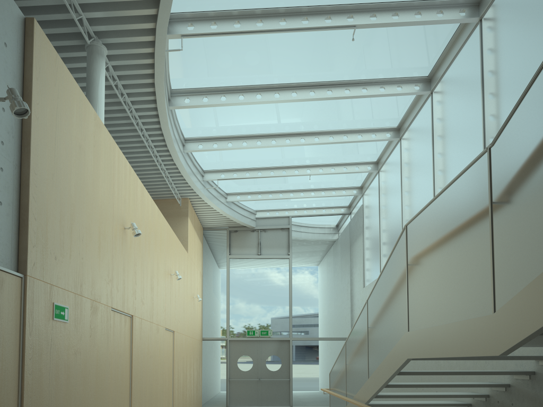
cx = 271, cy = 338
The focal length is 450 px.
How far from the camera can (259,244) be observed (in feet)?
47.2

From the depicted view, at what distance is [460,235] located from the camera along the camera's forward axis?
3073mm

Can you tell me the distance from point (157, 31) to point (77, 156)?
2.14 meters

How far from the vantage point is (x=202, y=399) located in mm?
14060

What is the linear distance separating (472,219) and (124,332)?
15.0ft

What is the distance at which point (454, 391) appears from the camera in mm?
6746

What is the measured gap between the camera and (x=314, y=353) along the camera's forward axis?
14.2m

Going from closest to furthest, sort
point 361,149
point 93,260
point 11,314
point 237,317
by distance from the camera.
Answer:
point 11,314 → point 93,260 → point 361,149 → point 237,317

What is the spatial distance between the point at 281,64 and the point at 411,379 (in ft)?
19.2

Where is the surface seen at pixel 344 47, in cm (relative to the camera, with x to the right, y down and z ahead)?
(109, -433, 670)

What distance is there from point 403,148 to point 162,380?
263 inches

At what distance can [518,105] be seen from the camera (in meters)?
2.39

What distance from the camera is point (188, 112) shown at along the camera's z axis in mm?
8208

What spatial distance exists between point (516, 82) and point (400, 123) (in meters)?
4.22

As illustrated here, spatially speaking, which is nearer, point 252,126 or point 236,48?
point 236,48

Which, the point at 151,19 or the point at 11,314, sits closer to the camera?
the point at 11,314

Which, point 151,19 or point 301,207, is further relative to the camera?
point 301,207

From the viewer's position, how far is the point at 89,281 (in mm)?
4723

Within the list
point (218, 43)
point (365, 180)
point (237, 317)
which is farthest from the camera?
point (237, 317)

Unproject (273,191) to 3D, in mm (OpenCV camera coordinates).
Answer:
(52, -4135, 12646)

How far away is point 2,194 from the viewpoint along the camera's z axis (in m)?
3.25

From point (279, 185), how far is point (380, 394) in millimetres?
8098

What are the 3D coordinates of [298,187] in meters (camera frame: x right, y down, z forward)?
(0.76, -4.19, 12.49)
